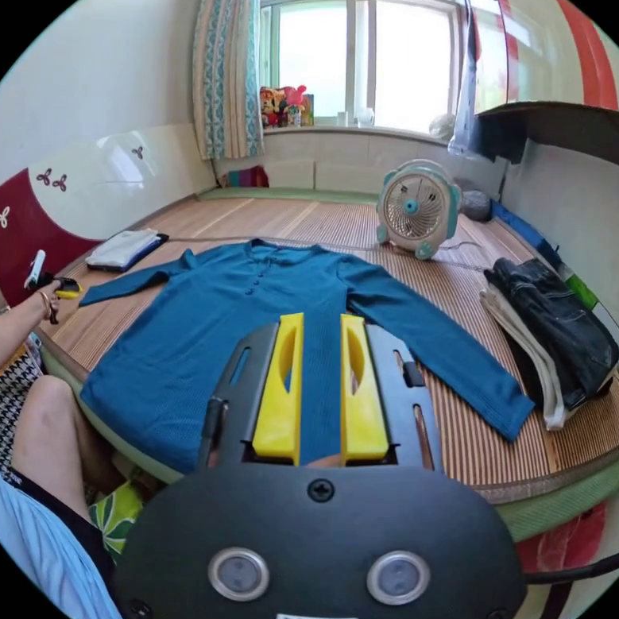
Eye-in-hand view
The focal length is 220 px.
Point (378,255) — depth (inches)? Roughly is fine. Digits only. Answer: 31
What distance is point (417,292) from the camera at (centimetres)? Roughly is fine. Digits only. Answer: 61
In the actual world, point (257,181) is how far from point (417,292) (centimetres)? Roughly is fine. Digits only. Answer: 188
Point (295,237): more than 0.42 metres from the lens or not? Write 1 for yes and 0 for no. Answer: 1
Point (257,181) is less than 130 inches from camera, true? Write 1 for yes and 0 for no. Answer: 1
